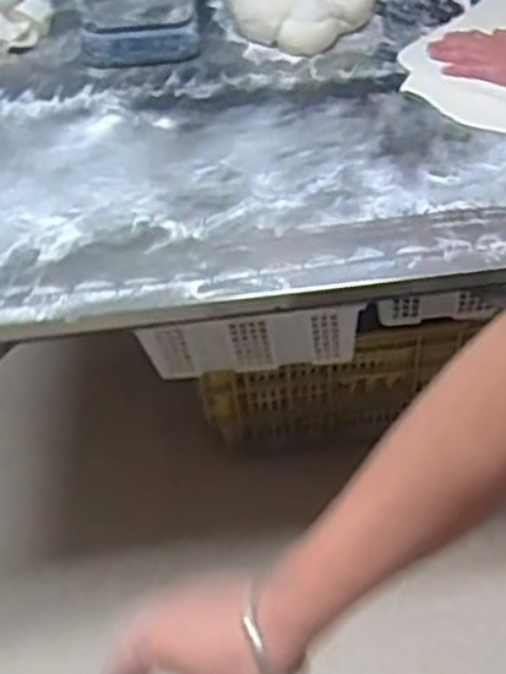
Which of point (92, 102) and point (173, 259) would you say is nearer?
point (173, 259)

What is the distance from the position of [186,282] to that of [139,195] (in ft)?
0.517

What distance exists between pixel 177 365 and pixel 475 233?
58.3 centimetres

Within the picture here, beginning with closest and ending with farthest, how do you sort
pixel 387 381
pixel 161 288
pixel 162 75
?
pixel 161 288 → pixel 162 75 → pixel 387 381

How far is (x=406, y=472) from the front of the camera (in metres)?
0.425

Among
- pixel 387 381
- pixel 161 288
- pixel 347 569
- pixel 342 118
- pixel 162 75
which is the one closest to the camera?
pixel 347 569

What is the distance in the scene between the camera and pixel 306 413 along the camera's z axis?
4.917 ft

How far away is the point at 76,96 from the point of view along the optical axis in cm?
113.1

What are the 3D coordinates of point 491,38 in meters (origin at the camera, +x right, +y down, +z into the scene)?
(0.308, -0.386, 1.070)

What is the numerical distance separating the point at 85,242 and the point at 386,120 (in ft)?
1.274

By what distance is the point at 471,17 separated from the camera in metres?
1.238

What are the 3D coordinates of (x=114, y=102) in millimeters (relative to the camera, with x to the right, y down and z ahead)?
(-175, -301, 1112)

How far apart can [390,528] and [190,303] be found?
1.489ft

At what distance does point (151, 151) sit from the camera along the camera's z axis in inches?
40.18

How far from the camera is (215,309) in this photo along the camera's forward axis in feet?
2.807

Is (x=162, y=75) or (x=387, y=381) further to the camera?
(x=387, y=381)

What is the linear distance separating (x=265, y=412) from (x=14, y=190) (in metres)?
0.643

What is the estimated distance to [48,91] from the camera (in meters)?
1.140

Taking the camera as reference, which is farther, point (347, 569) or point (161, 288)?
point (161, 288)

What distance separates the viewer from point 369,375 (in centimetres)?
146.5

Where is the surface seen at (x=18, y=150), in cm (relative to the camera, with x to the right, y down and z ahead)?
(-27.5, -22.3, 104.8)

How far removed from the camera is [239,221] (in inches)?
36.33

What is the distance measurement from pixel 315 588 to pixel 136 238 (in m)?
0.537
